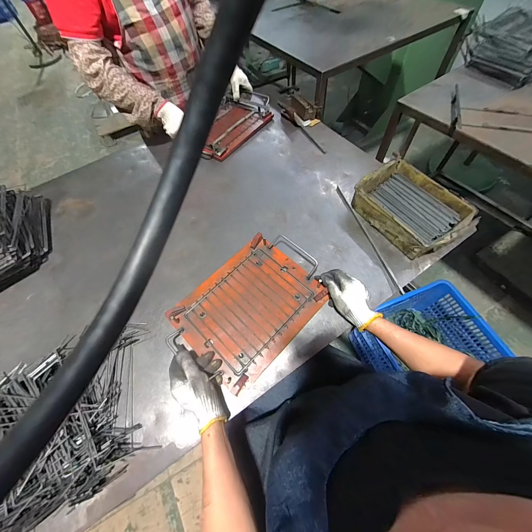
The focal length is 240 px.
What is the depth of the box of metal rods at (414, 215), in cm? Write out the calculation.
Edges: (372, 171), (452, 241)
Actual span ≈ 27.8 cm
Apparent span = √((452 - 372)² + (241 - 171)²) = 106 px
Distance from the camera = focal length × actual span / apparent span = 240 × 27.8 / 106 = 62.9 cm
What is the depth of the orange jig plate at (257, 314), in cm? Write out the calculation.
Edges: (197, 352), (309, 254)
Actual span ≈ 34.1 cm
Apparent span = √((309 - 197)² + (352 - 254)²) = 149 px
Distance from the camera = focal length × actual span / apparent span = 240 × 34.1 / 149 = 54.9 cm
